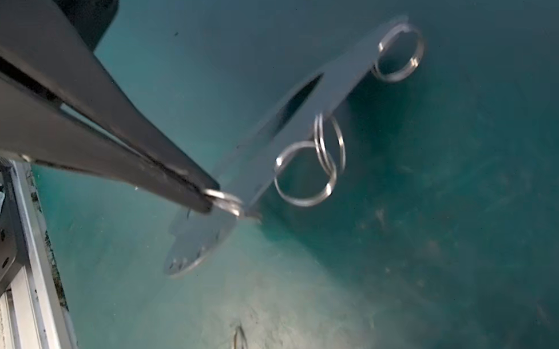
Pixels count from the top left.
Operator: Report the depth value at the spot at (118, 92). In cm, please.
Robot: 10.1 centimeters
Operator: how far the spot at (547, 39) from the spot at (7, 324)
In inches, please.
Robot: 15.9 inches
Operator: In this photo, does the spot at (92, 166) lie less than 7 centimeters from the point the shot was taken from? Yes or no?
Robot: no
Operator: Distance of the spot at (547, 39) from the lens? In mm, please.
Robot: 170 millimeters
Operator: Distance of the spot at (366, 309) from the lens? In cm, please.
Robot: 16.7 centimeters
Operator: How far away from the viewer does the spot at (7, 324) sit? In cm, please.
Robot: 30.5 centimeters
